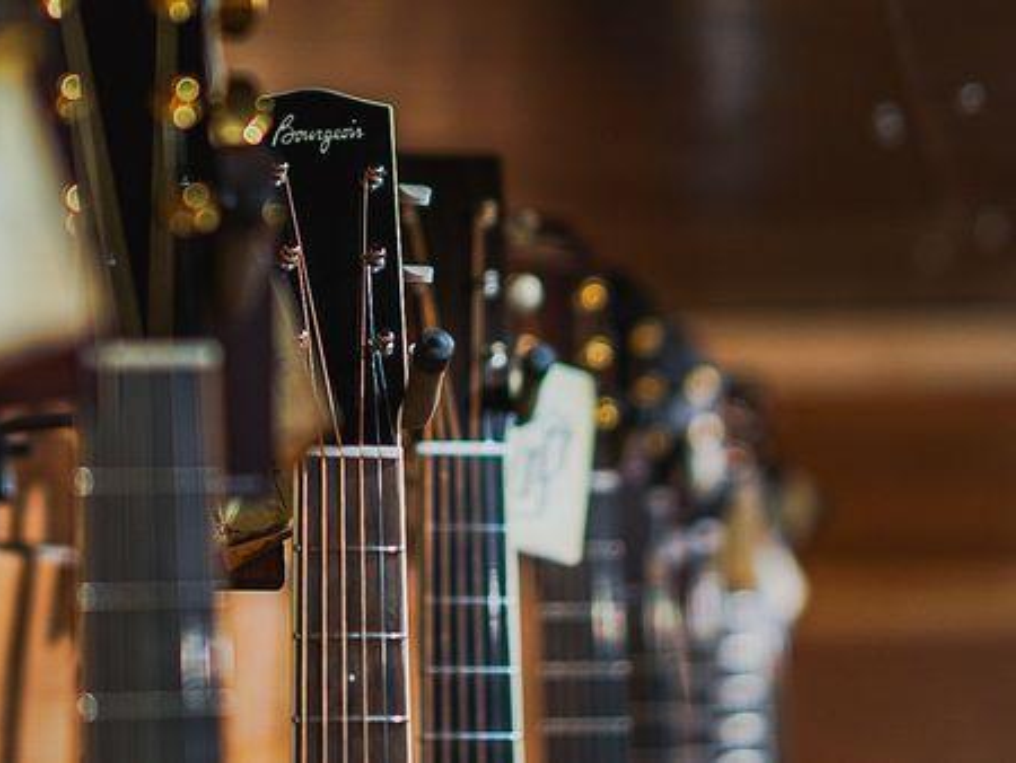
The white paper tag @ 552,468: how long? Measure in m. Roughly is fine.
That's around 0.1 m.
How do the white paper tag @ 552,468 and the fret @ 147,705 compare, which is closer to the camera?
The fret is closer to the camera.
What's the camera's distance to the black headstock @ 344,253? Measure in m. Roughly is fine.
That's 1.3 m.
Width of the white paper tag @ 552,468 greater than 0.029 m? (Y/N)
Y
